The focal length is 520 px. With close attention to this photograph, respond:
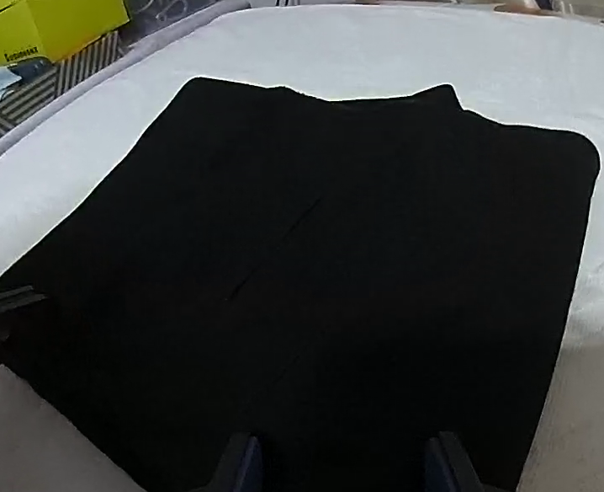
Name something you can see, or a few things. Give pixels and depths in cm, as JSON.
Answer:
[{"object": "pants", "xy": [326, 292], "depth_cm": 16.1}]

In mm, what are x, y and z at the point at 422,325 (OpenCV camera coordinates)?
(35, 22, 145)

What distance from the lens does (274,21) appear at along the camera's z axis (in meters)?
0.528

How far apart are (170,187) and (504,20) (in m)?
0.363

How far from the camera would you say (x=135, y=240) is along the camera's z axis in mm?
207

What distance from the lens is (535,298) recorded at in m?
0.147

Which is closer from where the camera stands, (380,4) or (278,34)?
(278,34)

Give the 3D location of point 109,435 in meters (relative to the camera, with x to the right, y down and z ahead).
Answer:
(-0.062, 0.058, 0.148)

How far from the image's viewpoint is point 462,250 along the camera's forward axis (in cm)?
16.5

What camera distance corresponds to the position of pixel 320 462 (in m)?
0.120

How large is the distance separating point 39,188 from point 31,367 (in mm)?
188

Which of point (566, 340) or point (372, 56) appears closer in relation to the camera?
point (566, 340)

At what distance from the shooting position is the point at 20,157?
38.8 cm

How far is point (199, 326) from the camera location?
16.3 cm

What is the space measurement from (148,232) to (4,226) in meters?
0.156

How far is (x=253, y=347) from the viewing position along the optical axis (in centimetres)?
15.1

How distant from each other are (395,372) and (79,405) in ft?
0.348

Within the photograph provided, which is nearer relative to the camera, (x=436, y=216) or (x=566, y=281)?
(x=566, y=281)
